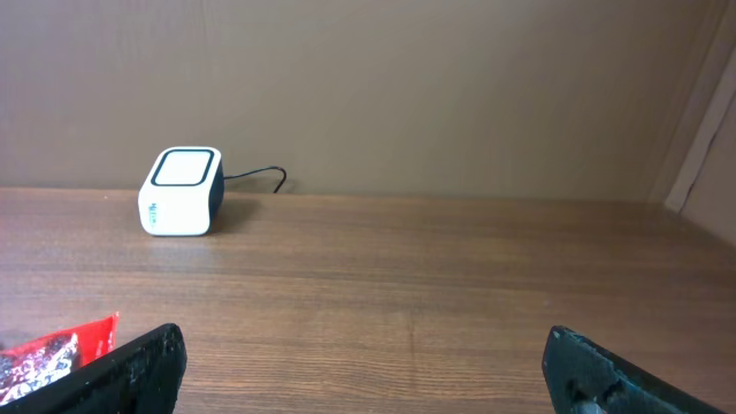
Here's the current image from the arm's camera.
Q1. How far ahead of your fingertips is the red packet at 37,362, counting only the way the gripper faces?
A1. Approx. 11.8 cm

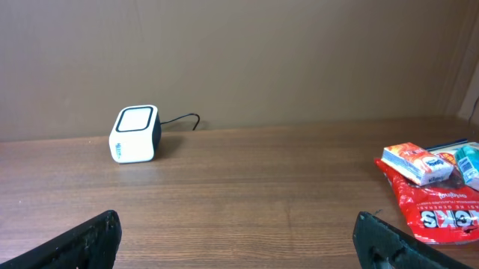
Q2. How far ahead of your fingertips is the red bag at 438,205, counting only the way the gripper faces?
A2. Approx. 16.9 cm

